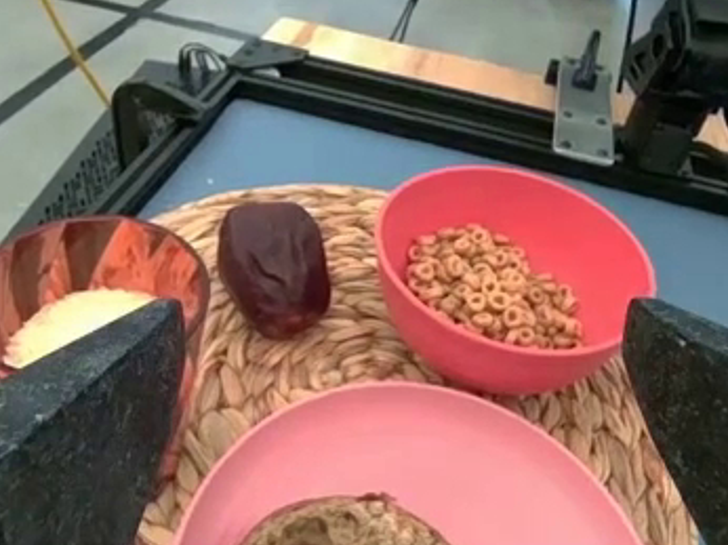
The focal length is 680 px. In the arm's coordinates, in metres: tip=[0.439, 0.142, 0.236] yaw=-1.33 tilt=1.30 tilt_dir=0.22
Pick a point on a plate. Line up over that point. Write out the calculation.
Plate: pixel (409, 447)
Going straight down, the gripper lands: below the image
Error right in the image ≈ 0.036 m
Error up in the image ≈ 0.128 m
Image right, in the arm's axes = (cos(yaw), sin(yaw)) = (cos(-1.33), sin(-1.33)) = (0.238, -0.971)
Image up, in the arm's axes = (-sin(yaw), cos(yaw)) = (0.971, 0.238)
Move = error right × image right + error up × image up = 0.036 × (0.238, -0.971) + 0.128 × (0.971, 0.238) = (0.133, -0.004) m
New position = tip + move = (0.439, 0.142) + (0.133, -0.004) = (0.572, 0.138) m
Length of the move = √(0.133² + (-0.004)²) = 0.133 m
Lined up to begin with (within 0.02 m)? 0.133 ≥ 0.02, so no
